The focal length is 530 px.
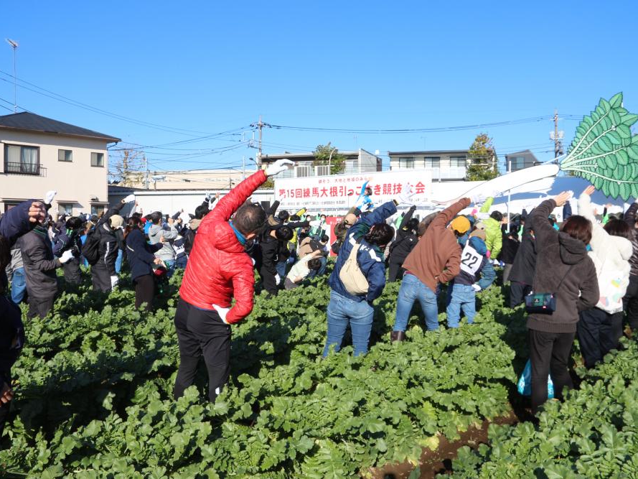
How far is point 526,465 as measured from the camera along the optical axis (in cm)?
333

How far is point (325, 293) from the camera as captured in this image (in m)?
9.55

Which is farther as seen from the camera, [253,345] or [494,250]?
[494,250]

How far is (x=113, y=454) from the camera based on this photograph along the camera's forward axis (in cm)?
340

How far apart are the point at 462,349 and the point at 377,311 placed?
2.31 metres

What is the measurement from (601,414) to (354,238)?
2.87m

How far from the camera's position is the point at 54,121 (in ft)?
114

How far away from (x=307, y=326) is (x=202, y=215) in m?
3.70

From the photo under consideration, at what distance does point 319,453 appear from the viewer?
151 inches

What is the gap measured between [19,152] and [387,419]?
33575mm

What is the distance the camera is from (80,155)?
34045 mm

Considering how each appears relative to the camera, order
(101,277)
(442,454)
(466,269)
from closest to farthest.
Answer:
(442,454), (466,269), (101,277)

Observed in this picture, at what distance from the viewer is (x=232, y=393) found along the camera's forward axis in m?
4.23

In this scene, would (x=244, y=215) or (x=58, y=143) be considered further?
(x=58, y=143)

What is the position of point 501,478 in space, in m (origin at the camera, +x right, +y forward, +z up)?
(1.14, 3.25, -1.49)

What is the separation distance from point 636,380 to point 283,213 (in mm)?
7510

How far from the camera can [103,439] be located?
3.56 m

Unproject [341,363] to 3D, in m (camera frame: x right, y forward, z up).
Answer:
(0.23, 5.35, -1.26)

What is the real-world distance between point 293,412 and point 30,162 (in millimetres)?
33503

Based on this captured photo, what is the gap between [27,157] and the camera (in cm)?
3223

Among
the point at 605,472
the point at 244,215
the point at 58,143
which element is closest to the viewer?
the point at 605,472

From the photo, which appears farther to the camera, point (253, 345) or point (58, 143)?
point (58, 143)

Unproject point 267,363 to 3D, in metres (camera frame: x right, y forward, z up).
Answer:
(-0.56, 5.75, -1.35)
